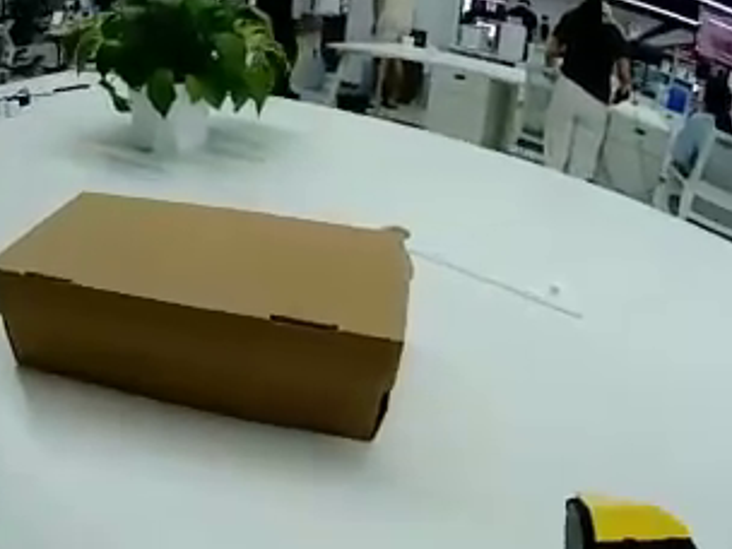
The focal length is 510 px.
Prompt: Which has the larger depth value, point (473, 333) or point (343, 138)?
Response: point (343, 138)

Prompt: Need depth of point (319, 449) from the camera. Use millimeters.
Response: 331

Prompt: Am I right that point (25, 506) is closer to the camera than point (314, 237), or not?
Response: Yes

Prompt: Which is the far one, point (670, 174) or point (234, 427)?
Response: point (670, 174)

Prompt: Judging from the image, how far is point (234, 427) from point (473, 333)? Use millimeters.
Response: 247

